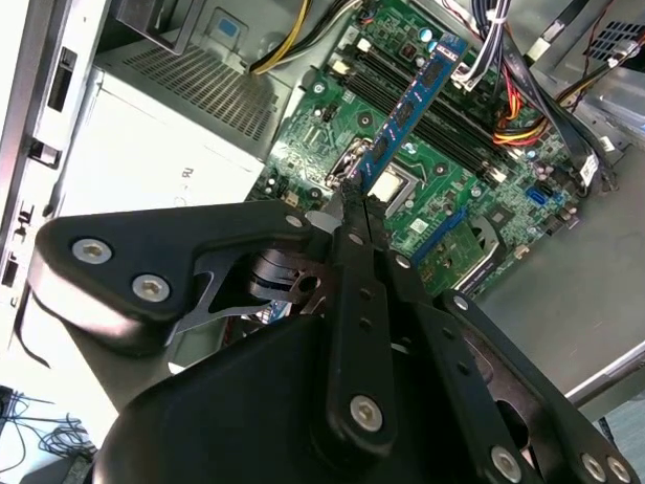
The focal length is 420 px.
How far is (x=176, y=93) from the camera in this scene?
19.5cm

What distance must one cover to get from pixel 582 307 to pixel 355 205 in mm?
247

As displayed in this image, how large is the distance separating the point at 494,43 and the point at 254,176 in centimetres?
15.8

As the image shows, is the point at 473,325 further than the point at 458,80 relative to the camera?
No

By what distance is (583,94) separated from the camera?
0.259 m

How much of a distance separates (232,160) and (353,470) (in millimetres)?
156

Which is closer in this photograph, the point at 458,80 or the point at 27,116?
the point at 27,116

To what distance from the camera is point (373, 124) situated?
32.2cm

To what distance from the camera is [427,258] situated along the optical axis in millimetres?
363

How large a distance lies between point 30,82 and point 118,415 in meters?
0.155

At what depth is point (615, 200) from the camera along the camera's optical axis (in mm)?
323

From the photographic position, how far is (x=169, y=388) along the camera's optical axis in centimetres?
6.0

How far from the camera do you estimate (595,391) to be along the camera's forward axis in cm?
25.1

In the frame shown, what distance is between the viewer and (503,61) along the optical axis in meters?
0.248

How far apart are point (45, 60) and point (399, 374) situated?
17.2 centimetres

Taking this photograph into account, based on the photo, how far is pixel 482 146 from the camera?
0.322 meters

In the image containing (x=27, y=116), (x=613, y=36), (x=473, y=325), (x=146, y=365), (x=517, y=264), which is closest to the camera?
(x=146, y=365)

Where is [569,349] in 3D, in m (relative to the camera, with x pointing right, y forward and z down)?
(0.179, 0.299, 0.078)

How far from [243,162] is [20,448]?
2.394 metres

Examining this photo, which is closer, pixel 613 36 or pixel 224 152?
pixel 224 152

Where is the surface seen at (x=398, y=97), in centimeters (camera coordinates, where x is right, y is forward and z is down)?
(5.6, 30.6, -10.6)

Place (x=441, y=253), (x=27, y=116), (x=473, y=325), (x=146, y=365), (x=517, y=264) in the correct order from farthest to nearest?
(x=517, y=264) > (x=441, y=253) > (x=27, y=116) > (x=473, y=325) > (x=146, y=365)

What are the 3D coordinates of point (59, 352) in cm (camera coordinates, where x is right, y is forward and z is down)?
(-4.6, 7.1, 1.9)
